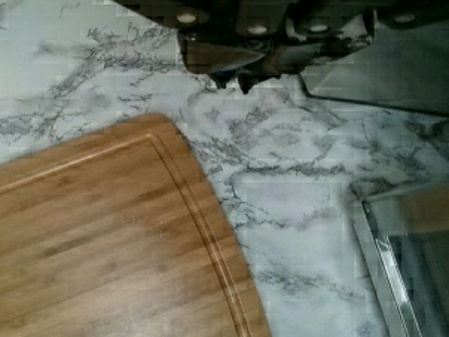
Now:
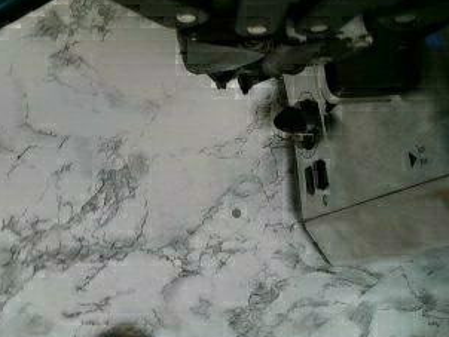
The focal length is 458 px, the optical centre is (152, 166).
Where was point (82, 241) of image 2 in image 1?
[140, 55]
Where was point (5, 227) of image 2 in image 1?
[90, 35]
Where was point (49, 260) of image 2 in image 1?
[115, 62]
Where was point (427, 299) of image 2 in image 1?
[375, 143]
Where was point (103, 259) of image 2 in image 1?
[152, 69]
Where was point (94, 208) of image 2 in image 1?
[152, 35]
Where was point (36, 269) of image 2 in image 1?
[106, 66]
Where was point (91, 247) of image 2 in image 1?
[145, 60]
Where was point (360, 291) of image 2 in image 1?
[327, 128]
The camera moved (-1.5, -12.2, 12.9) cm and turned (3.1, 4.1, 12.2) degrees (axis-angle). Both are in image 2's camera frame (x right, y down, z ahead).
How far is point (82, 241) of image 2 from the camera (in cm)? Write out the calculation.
In image 1: (140, 55)
Lens distortion: small
Corrected for the turn = (140, 55) rotated by (-3.1, -4.1, -12.2) degrees = (87, 89)
Parallax in y = 89 − 241 = -152 px
Pixels from centre = 89 − 166 = -77 px
Depth = (focal length × move down − pixels from centre × move ahead) / parallax = (458 × (-12.2) − (-77) × 12.9) / (-152) = (-5587.6 − (-993.3)) / (-152) = -4594.3 / (-152) = 30.2 cm
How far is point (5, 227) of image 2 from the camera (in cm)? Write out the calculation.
In image 1: (90, 35)
Lens distortion: small
Corrected for the turn = (90, 35) rotated by (-3.1, -4.1, -12.2) degrees = (34, 79)
Parallax in y = 79 − 227 = -148 px
Pixels from centre = 79 − 166 = -87 px
Depth = (focal length × move down − pixels from centre × move ahead) / parallax = (458 × (-12.2) − (-87) × 12.9) / (-148) = (-5587.6 − (-1122.3)) / (-148) = -4465.3 / (-148) = 30.2 cm
